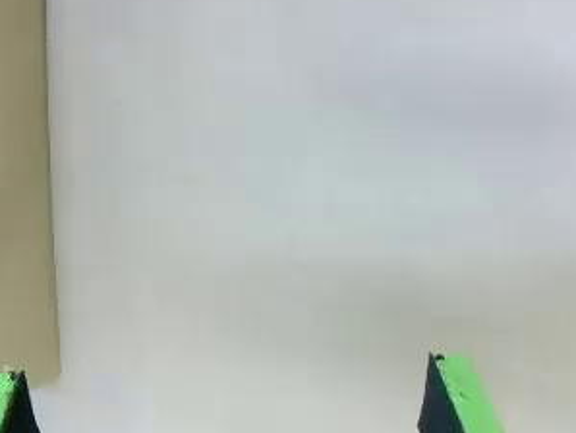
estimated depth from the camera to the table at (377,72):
11 in
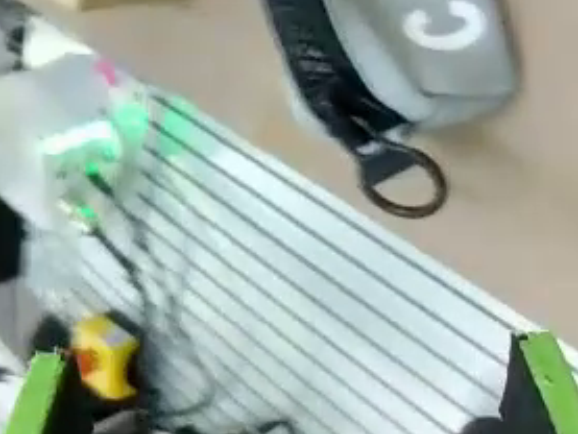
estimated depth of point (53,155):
30 in
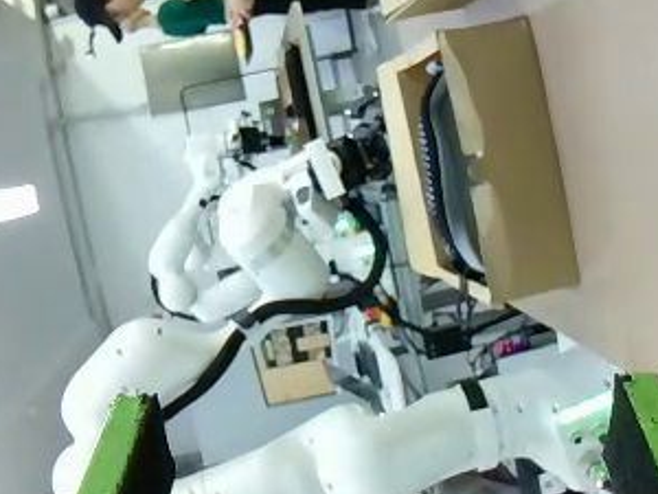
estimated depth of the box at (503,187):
26 in
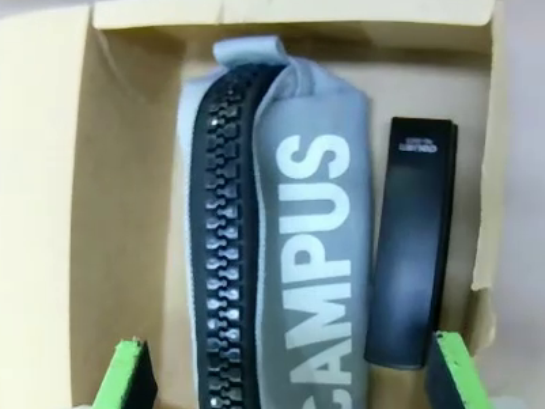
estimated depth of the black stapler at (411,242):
8 in
